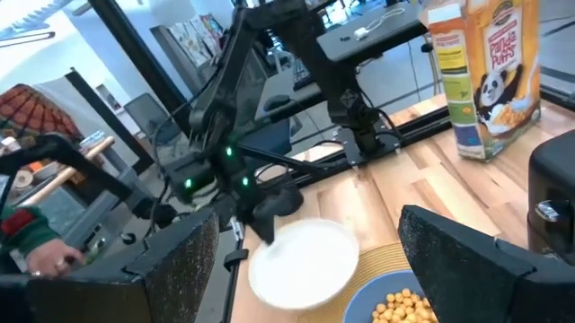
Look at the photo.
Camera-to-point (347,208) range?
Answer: 0.62 meters
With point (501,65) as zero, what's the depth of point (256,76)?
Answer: 1.56 meters
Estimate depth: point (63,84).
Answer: 3.35 meters
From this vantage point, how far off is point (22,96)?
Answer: 3.04 meters
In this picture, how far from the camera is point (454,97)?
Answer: 0.51 meters
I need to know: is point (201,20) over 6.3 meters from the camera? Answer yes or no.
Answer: no
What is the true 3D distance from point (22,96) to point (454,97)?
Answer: 4.04 meters
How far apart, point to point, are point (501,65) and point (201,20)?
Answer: 5.09 meters
